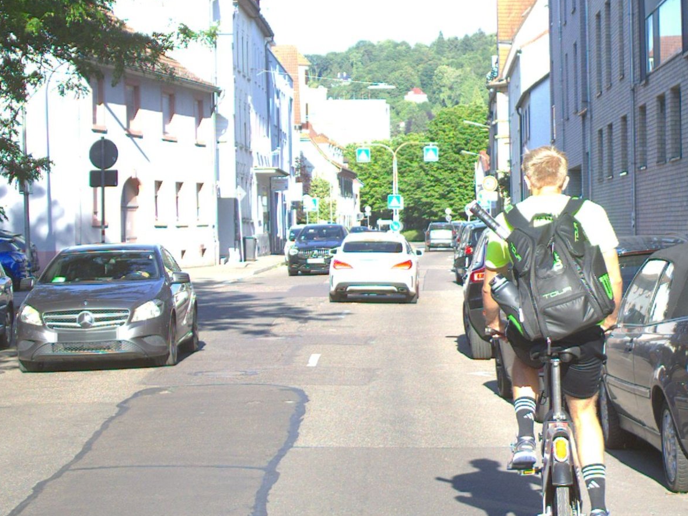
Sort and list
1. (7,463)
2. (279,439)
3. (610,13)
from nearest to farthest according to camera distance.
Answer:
(7,463) < (279,439) < (610,13)

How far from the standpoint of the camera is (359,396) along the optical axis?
61.2 ft

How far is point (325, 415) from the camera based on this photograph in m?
16.6

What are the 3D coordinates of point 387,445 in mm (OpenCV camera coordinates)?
(315, 1337, 14340)

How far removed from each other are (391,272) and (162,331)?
54.5 ft

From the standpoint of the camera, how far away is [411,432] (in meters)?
15.3

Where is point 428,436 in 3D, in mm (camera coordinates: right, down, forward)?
(632, 1324, 14952)

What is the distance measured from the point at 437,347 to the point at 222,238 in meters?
49.1

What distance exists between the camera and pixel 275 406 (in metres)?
17.2

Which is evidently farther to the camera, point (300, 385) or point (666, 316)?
point (300, 385)

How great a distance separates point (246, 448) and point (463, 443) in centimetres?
164

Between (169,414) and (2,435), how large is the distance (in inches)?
64.0

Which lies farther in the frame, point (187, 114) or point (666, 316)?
point (187, 114)

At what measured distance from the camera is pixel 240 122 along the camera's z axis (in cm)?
7829

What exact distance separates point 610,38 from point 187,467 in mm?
38808

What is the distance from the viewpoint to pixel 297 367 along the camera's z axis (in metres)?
21.8

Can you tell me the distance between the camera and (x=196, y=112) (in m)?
71.6

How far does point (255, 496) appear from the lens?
1151 cm

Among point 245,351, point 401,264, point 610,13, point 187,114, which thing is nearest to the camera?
point 245,351

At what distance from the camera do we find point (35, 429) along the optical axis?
631 inches

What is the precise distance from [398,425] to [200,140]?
188ft

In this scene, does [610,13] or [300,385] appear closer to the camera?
[300,385]

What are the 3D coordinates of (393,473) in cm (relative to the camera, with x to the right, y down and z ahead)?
(31, 135, 1263)
